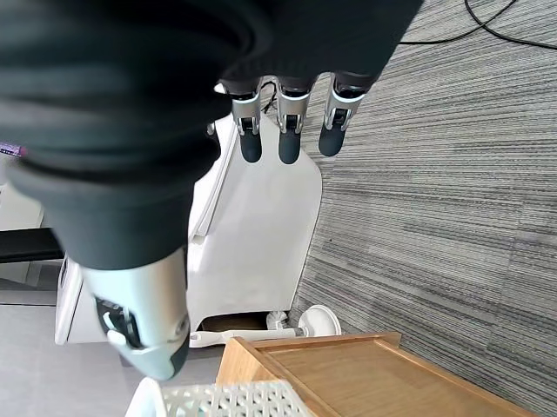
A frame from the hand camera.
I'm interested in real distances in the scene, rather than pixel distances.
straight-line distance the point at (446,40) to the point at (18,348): 1108 mm
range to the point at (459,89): 595 mm
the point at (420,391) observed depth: 341 mm
